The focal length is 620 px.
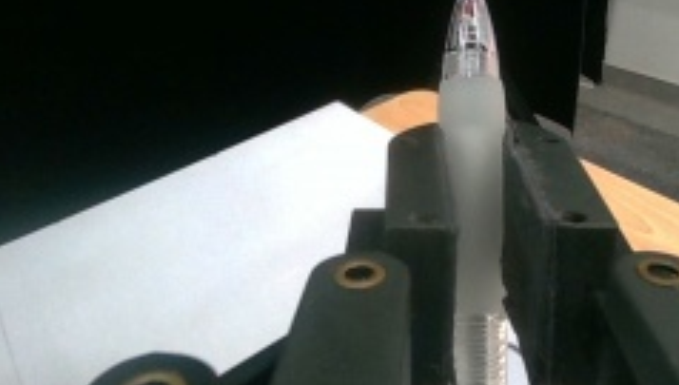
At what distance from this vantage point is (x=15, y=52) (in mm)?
784

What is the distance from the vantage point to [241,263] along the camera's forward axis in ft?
1.333

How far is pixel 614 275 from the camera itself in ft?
0.222

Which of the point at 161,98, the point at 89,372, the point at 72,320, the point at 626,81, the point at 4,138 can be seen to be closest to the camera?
the point at 89,372

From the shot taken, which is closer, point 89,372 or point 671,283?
point 671,283

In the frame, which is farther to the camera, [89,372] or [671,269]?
[89,372]

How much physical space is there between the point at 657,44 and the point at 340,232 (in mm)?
1548

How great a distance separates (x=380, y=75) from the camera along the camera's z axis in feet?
3.873

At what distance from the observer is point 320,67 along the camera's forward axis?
1078 millimetres

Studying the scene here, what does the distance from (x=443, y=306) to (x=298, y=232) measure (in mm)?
348

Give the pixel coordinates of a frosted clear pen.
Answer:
[466,144]

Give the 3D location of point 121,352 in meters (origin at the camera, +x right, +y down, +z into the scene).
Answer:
(-0.118, 0.086, 0.363)

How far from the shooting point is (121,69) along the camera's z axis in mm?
870

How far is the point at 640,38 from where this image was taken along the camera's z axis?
64.75 inches

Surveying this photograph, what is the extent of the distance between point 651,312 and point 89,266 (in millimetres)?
416

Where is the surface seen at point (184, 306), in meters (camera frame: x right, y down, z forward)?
(-0.089, 0.066, 0.383)

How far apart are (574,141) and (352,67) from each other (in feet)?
2.544

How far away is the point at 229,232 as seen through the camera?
43.5cm
